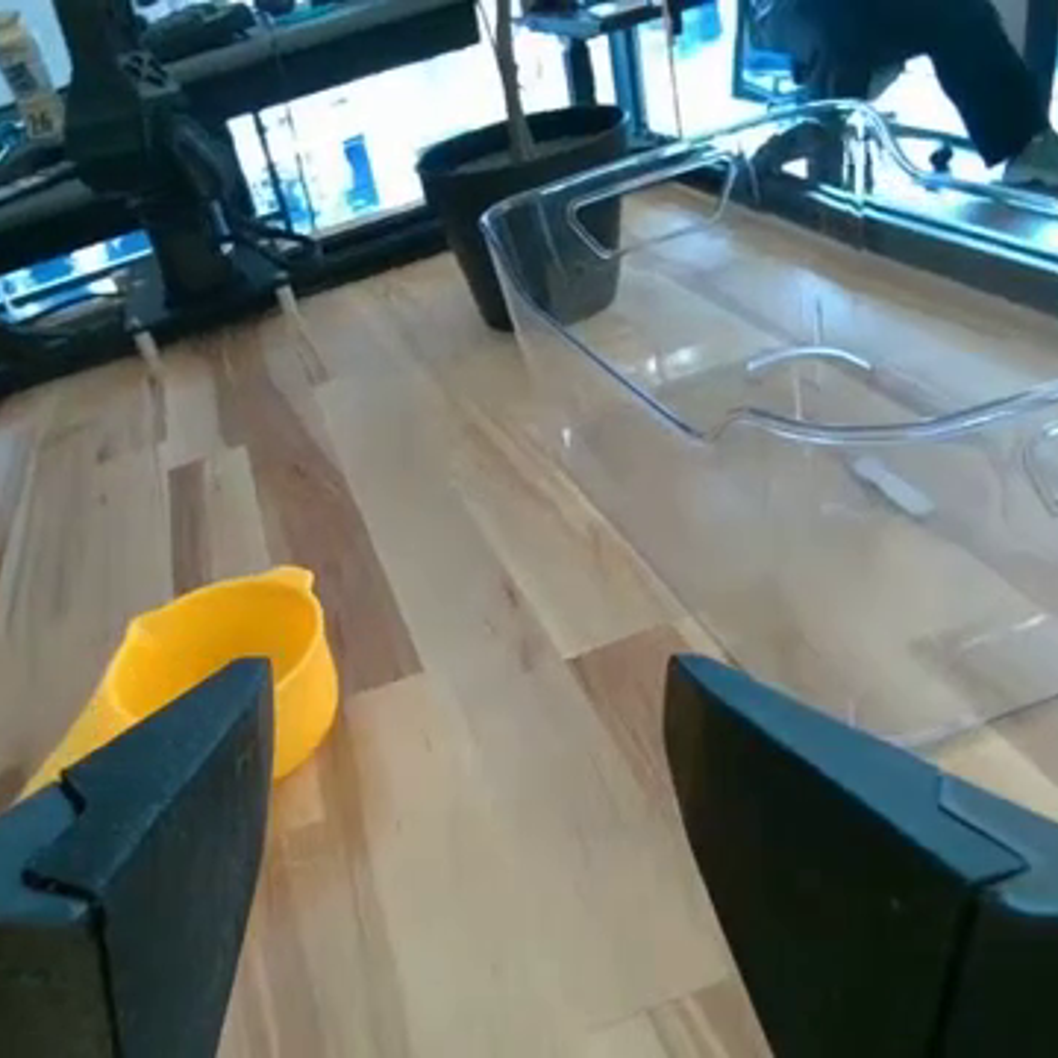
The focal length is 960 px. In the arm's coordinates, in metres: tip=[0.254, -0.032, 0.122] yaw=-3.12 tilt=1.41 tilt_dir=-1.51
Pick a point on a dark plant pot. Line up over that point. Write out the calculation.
Dark plant pot: pixel (474, 177)
Spot straight below the gripper: below the picture
Gap right in the picture ≈ 0.029 m
Gap up in the picture ≈ 0.444 m
Picture right, in the arm's axes = (cos(yaw), sin(yaw)) = (cos(-3.12), sin(-3.12)) = (-1.000, -0.022)
Picture up, in the arm's axes = (-sin(yaw), cos(yaw)) = (0.022, -1.000)
Move = gap right × picture right + gap up × picture up = 0.029 × (-1.000, -0.022) + 0.444 × (0.022, -1.000) = (-0.019, -0.445) m
Goal = tip + move = (0.254, -0.032) + (-0.019, -0.445) = (0.235, -0.477) m
Length of the move = √((-0.019)² + (-0.445)²) = 0.445 m
Lined up before moving (within 0.02 m)? 0.445 ≥ 0.02, so no
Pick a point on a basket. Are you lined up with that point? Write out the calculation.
Basket: pixel (956, 501)
Spot straight below the gripper: below the picture
Gap right in the picture ≈ 0.107 m
Gap up in the picture ≈ 0.105 m
Picture right, in the arm's axes = (cos(yaw), sin(yaw)) = (cos(-3.12), sin(-3.12)) = (-1.000, -0.022)
Picture up, in the arm's axes = (-sin(yaw), cos(yaw)) = (0.022, -1.000)
Move = gap right × picture right + gap up × picture up = 0.107 × (-1.000, -0.022) + 0.105 × (0.022, -1.000) = (-0.105, -0.107) m
Goal = tip + move = (0.254, -0.032) + (-0.105, -0.107) = (0.149, -0.139) m
Length of the move = √((-0.105)² + (-0.107)²) = 0.150 m
Lined up (within 0.02 m)? 0.150 ≥ 0.02, so no
